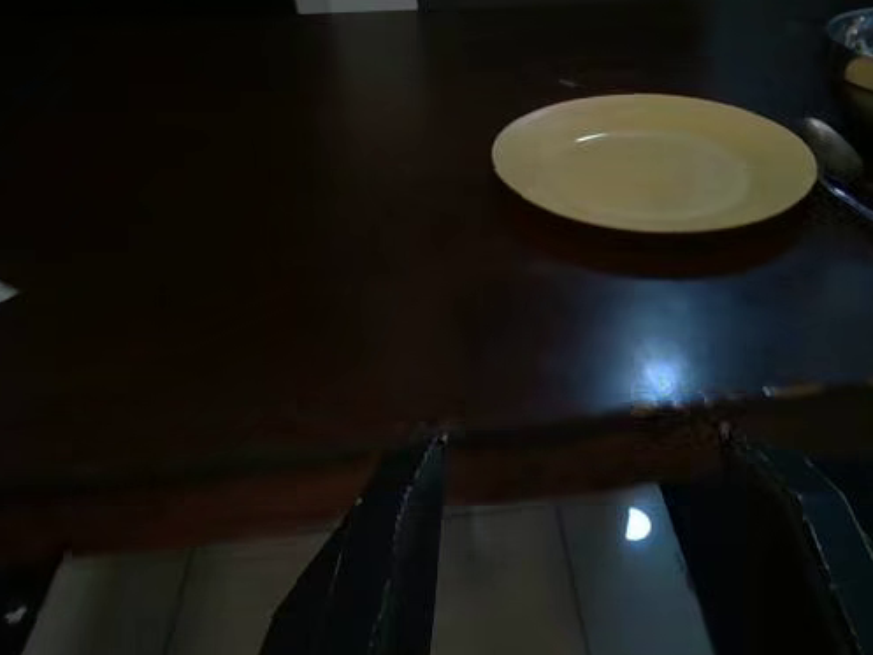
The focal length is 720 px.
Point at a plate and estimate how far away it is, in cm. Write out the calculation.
Position in the image: (636, 162)
Opposite edges: (494, 163), (814, 163)
Span in the image = 814 - 494 = 320 px
Real span: about 18.9 cm
Distance = focal length * real span / span in the image = 720 * 18.9 / 320 = 42.5 cm
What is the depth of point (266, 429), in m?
0.288
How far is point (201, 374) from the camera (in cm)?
31.2
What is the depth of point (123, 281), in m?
0.365
